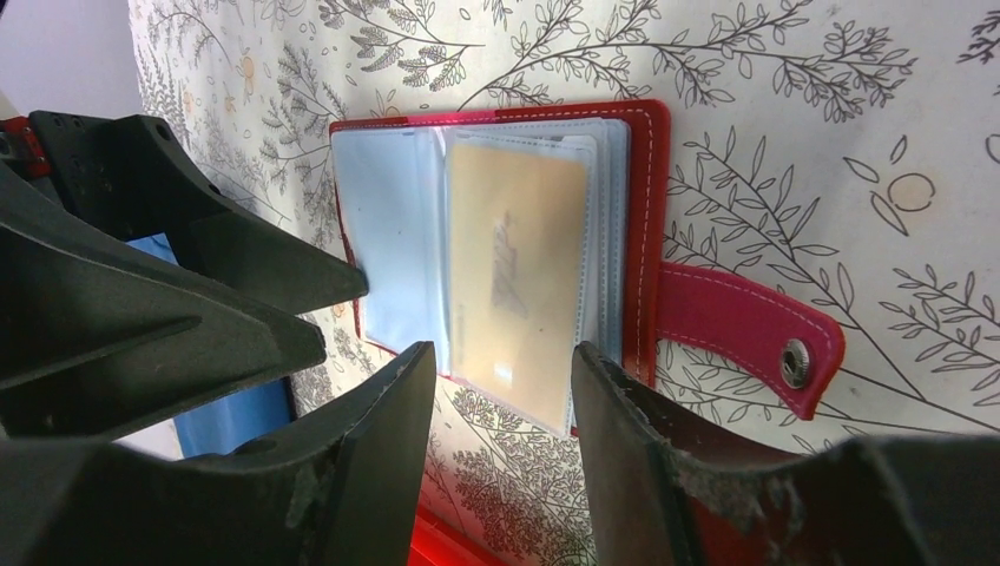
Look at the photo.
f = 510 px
Measured sideways from the fingers, the position of the dark red folding card holder at column 692, row 305 is 4.9 cm right.
